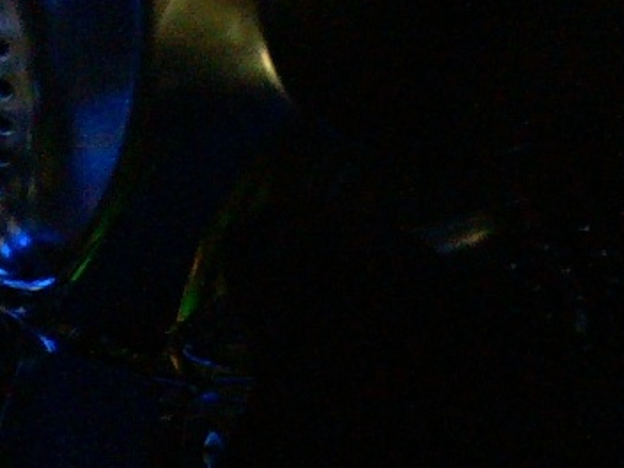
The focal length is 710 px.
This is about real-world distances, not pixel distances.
d(point (66, 238), point (144, 364)) - 7.8cm
point (105, 116) vs point (66, 238) closest - point (105, 116)
closer to camera (point (144, 364) vs point (100, 155)) - point (100, 155)
